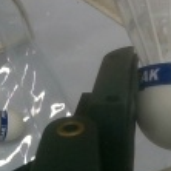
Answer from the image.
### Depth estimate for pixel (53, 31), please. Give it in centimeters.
Pixel (53, 31) sits about 36.3 cm away.

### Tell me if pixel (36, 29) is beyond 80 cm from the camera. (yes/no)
No.

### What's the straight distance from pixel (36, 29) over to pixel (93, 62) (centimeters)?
It comes to 6.9 cm.

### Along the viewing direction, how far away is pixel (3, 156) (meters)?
Roughly 0.317 m.

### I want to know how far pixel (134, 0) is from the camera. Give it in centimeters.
Pixel (134, 0) sits about 8.0 cm away.

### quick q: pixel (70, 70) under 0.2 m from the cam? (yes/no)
No.

